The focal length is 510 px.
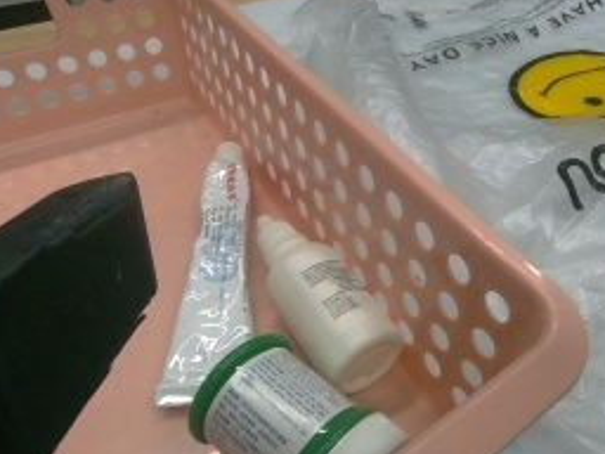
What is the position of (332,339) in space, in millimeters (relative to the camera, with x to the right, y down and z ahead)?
(10, 37, 169)

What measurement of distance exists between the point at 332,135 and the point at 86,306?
0.382 feet

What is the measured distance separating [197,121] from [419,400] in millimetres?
205

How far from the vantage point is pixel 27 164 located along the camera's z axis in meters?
0.287

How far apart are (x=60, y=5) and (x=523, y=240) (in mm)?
253

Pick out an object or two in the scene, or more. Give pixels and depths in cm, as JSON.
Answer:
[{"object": "jar", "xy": [287, 424], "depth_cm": 13.9}]

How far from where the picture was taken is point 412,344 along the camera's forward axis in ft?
0.565

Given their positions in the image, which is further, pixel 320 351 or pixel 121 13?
pixel 121 13

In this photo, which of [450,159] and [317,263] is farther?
[450,159]

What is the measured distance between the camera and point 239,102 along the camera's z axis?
0.814 feet

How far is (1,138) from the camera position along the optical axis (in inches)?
11.56

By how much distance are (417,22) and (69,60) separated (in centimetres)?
24.8

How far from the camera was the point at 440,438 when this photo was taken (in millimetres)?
89

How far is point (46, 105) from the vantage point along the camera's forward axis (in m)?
0.294

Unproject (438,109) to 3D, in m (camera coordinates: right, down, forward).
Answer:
(0.084, -0.072, 0.305)

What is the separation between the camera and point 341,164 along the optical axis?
176 millimetres

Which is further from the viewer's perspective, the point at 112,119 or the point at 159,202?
the point at 112,119

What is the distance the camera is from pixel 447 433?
0.090 meters
